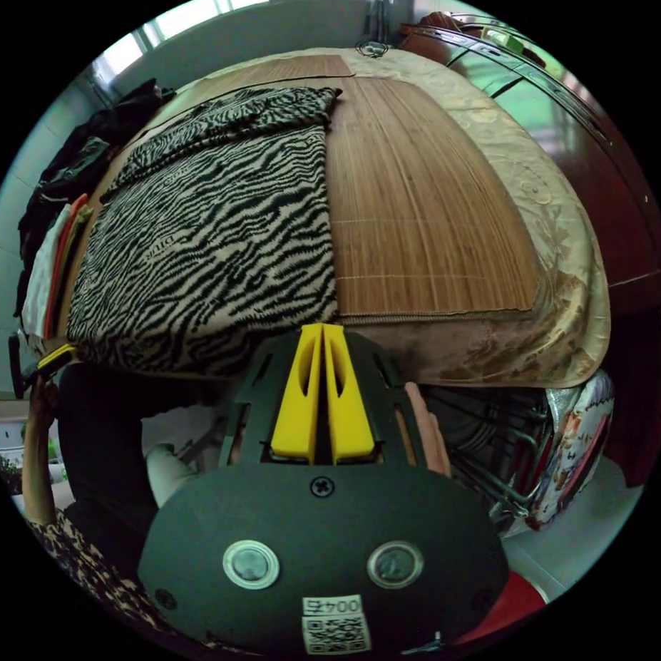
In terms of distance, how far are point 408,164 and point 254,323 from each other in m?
0.286

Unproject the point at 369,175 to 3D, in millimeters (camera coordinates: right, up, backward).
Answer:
(49, 196, -202)

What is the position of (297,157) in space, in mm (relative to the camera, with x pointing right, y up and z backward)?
(-42, 225, -198)

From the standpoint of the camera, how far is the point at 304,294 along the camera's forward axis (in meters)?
0.174

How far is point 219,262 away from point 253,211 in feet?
0.232

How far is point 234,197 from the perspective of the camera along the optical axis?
196 mm

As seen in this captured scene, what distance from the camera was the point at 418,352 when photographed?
19.8 cm

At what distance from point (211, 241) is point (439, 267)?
0.814ft

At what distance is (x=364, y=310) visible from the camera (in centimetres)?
17.7

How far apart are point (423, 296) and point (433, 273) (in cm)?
2.8

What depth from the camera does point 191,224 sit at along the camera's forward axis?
0.633 feet

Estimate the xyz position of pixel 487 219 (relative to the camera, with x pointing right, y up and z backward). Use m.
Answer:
(0.202, 0.143, -0.183)

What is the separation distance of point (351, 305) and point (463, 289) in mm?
118

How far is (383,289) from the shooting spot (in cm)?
17.9

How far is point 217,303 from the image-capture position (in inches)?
6.88

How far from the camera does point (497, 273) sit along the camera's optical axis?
0.562 feet

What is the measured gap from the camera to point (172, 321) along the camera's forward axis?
0.172m

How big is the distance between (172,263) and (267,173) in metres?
0.164
